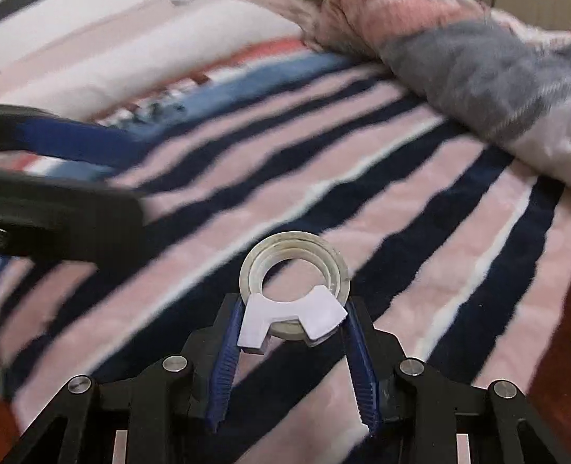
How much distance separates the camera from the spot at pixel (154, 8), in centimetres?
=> It's 51.8 centimetres away.
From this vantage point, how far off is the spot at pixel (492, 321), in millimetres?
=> The spot at pixel (492, 321) sits about 162 millimetres away.
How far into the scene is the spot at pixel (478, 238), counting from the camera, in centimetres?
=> The depth is 20.7 centimetres.
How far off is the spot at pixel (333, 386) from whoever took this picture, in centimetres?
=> Around 15.7 centimetres.
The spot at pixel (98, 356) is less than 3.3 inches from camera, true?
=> No
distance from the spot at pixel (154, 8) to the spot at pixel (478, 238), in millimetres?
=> Close to 703 millimetres.
